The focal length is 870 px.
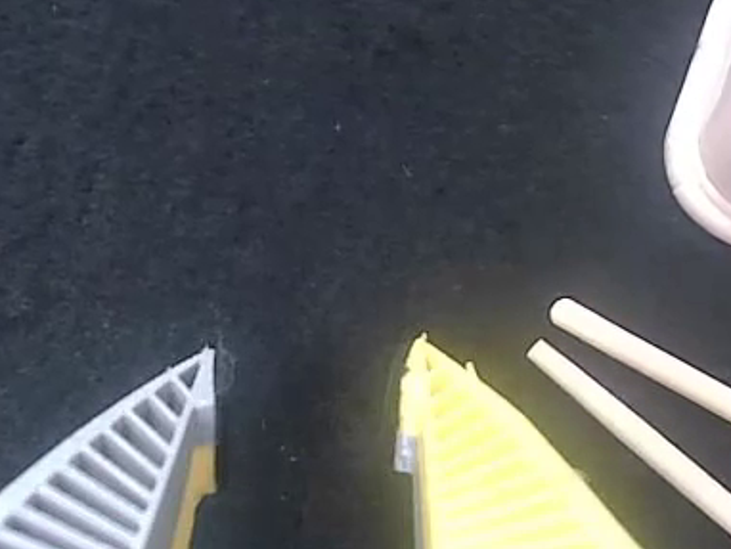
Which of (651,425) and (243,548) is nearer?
(243,548)

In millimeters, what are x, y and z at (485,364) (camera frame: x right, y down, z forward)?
(23, 17, 168)

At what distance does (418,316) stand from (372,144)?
1.47 inches

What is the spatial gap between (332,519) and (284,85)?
0.285 ft

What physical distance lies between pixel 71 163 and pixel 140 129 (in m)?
0.01

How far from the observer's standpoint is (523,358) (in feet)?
0.56

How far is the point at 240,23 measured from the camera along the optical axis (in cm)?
18.2

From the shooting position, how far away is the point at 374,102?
7.18 inches

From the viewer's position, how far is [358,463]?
0.16 metres

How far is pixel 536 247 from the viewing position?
7.04 inches

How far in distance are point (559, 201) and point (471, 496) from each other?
9.5 centimetres

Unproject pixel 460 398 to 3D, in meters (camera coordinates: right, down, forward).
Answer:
(0.013, 0.017, 0.122)

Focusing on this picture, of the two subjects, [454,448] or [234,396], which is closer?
[454,448]

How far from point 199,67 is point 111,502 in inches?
4.12

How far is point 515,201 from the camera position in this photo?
181mm

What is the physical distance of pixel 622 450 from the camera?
0.17 metres

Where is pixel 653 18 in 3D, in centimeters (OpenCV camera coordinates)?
(6.6, -5.9, 20.4)

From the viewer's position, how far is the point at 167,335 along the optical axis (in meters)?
0.16

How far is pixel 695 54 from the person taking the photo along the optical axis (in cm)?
20.2

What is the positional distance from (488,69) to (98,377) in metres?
0.10

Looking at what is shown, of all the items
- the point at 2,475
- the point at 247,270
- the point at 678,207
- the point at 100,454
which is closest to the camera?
the point at 100,454

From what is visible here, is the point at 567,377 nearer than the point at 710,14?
Yes

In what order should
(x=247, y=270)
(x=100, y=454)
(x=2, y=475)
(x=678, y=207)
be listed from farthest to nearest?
(x=678, y=207)
(x=247, y=270)
(x=2, y=475)
(x=100, y=454)
